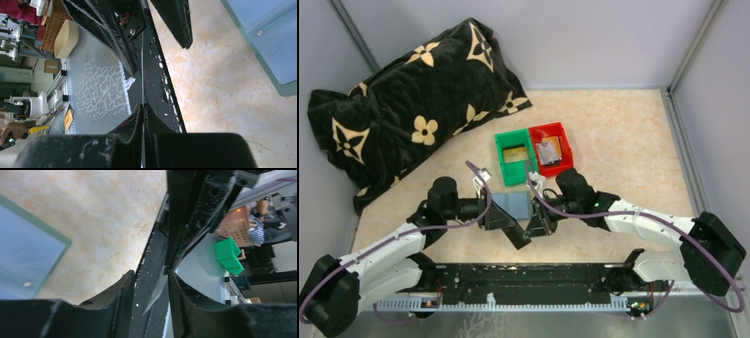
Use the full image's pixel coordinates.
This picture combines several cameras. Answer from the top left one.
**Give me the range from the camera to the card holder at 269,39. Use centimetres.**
Depth: 17.2 centimetres.

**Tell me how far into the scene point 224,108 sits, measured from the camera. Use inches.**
It's roughly 8.3 inches from the lens.

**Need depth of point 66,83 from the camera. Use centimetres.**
Close to 68.9 centimetres.

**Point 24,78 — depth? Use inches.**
135.5 inches, roughly.

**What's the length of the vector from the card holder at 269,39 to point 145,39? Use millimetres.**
Best guess: 222 millimetres.

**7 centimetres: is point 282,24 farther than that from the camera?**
Yep.

